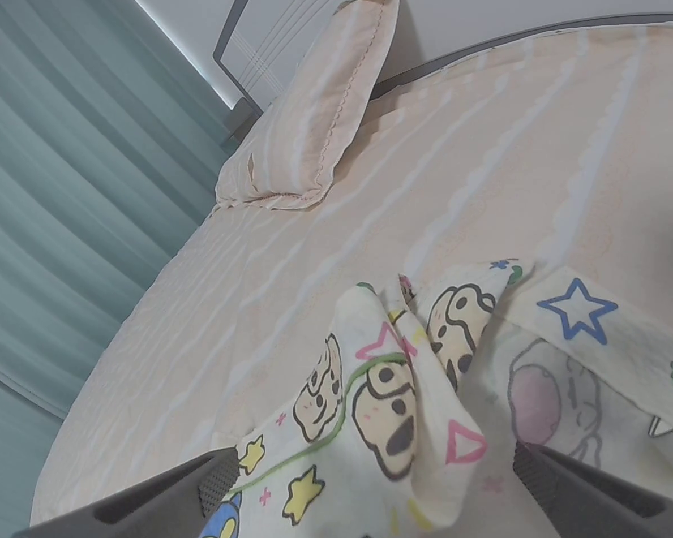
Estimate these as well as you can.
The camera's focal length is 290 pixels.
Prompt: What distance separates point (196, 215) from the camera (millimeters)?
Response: Around 1429mm

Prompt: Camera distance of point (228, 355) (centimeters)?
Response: Around 24.7cm

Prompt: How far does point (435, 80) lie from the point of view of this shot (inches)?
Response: Around 17.4in

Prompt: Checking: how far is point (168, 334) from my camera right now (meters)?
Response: Around 0.425m

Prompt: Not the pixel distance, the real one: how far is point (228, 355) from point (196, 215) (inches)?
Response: Around 54.2in

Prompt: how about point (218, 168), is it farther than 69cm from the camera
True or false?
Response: True

